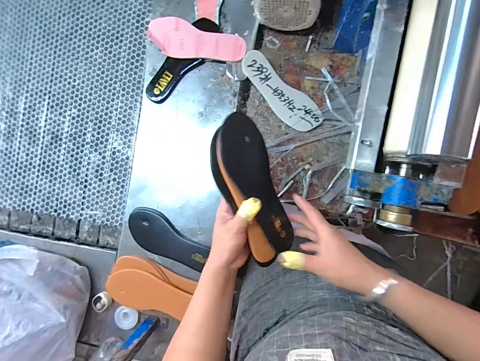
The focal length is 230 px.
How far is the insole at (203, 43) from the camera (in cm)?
53.9
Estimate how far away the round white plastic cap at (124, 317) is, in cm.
55.9
